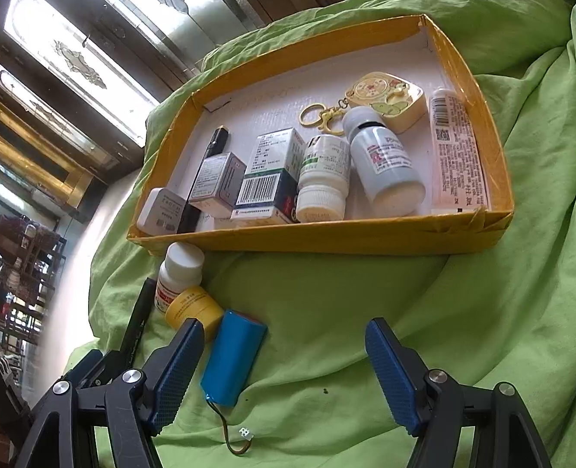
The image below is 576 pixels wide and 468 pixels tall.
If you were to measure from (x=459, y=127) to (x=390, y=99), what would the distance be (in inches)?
2.21

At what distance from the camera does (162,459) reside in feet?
0.44

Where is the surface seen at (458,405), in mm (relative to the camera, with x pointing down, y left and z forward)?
(48, -50, 53)

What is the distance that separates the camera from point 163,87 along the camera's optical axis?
1.14 meters

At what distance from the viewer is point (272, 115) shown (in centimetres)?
25.9

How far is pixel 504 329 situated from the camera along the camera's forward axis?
0.10 metres

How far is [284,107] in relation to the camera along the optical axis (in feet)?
0.84

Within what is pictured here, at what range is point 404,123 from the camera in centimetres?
16.7

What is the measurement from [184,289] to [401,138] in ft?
0.63

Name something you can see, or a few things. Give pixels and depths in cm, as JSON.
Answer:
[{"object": "small yellow jar", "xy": [194, 308], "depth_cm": 17.1}, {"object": "yellow cardboard box", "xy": [323, 237], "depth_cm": 14.0}, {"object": "blue battery pack", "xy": [233, 358], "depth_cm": 15.6}, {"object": "white pill bottle", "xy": [179, 275], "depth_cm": 17.8}, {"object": "long black marker", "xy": [138, 321], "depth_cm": 21.6}]

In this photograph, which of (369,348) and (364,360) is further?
(364,360)

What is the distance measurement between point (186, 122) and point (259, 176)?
0.678 feet

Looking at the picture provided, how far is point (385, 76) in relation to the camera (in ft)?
0.60

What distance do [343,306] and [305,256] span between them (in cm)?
4.2

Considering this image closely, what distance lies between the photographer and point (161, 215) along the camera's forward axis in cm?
24.3

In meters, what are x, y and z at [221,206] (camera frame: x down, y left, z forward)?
(-0.022, 0.052, 0.204)

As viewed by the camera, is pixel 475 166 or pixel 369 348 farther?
pixel 475 166

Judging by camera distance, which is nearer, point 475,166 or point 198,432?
point 475,166
